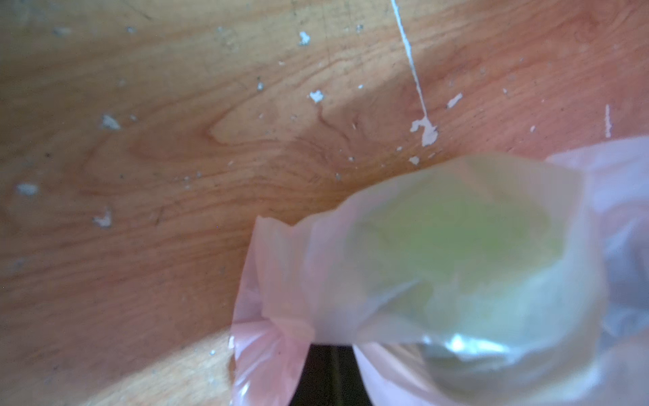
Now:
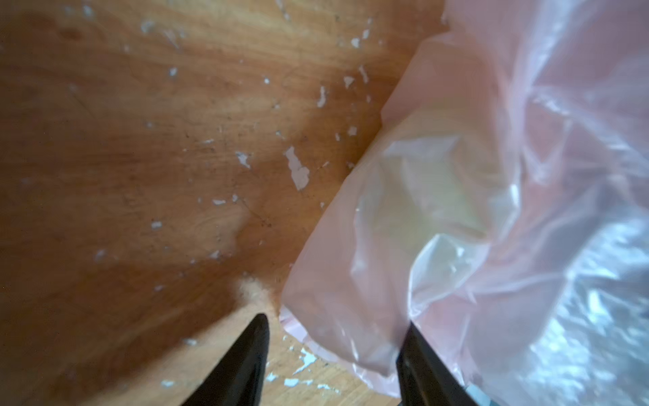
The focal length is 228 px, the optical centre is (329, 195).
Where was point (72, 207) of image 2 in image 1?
out of view
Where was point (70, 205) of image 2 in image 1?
out of view
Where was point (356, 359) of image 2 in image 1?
moved
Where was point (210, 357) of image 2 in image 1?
out of view
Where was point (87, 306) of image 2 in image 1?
out of view
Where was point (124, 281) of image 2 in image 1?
out of view
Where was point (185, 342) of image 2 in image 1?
out of view
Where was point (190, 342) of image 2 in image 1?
out of view
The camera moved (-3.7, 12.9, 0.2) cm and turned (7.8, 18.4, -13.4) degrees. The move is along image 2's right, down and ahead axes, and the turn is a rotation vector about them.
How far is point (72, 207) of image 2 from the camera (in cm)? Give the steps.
Match in image 1: out of view, so can't triangulate
Depth ≈ 6.6 cm
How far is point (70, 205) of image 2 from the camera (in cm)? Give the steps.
Match in image 1: out of view, so can't triangulate
Depth ≈ 6.5 cm
